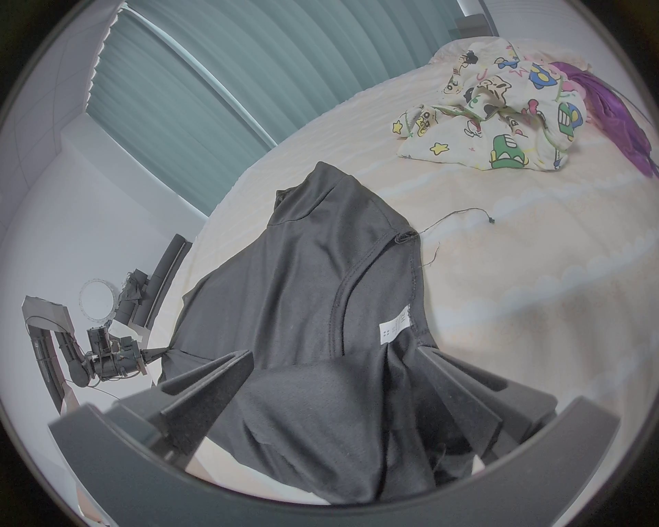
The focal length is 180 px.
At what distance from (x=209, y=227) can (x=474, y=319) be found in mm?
1075

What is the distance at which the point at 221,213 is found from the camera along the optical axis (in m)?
0.812

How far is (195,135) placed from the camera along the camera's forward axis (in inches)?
47.62

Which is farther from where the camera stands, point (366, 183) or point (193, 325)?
point (193, 325)

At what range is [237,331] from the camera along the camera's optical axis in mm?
221

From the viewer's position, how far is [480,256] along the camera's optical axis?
0.110m

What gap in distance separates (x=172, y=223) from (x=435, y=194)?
8.916 feet

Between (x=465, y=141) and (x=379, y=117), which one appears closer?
(x=465, y=141)

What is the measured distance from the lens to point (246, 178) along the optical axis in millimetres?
960

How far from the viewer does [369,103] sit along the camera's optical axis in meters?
0.494

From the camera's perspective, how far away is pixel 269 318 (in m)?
0.192

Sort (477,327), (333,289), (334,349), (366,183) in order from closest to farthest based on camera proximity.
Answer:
(477,327) < (334,349) < (333,289) < (366,183)

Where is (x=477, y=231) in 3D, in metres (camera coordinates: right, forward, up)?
(0.121, 0.119, 0.026)

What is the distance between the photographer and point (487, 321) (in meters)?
0.089

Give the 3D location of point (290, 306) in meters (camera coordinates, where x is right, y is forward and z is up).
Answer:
(-0.043, 0.188, -0.046)

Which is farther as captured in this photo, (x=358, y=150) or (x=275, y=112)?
(x=275, y=112)

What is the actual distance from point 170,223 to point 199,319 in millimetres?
2363

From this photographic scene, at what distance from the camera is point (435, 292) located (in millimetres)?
120

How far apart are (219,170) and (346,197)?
2.072m

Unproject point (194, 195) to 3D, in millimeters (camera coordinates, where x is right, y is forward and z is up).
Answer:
(-1727, 1851, 871)

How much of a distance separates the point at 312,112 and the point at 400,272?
1.550 m

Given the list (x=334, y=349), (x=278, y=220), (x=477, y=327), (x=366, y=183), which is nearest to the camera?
(x=477, y=327)

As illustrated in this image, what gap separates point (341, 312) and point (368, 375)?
0.060m
